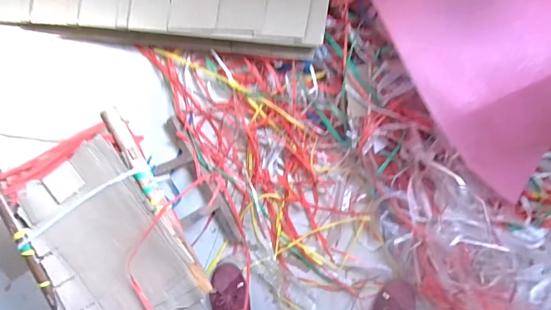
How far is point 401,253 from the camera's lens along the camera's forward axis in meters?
0.893

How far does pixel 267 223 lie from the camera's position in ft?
2.971

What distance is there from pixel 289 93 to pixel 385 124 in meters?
0.207

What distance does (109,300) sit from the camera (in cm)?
61.1

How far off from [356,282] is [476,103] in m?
0.468

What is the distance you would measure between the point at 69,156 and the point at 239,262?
1.484 feet

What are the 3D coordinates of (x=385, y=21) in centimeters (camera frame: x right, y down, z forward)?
(19.8, -24.0, 72.9)

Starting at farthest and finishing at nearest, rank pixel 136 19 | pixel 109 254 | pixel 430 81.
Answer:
pixel 136 19 → pixel 430 81 → pixel 109 254

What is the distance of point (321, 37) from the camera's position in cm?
78.5

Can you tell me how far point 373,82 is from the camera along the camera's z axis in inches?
31.60

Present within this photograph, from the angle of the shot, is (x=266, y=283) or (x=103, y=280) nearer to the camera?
(x=103, y=280)

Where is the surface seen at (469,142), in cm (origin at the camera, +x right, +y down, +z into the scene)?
(33.0, -2.2, 69.5)

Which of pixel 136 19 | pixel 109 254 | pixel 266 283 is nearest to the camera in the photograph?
pixel 109 254

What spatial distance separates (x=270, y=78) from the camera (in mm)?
863

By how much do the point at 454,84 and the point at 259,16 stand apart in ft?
1.255

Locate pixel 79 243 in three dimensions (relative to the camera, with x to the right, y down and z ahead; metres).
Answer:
(-0.294, 0.133, 0.608)

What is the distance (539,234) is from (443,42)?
1.551 feet

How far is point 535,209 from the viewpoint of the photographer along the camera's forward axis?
86.3cm

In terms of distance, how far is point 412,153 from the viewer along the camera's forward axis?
2.676 ft

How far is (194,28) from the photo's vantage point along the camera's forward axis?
0.807 metres

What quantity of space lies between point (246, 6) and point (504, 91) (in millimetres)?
485

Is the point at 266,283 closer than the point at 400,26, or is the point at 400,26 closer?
the point at 400,26
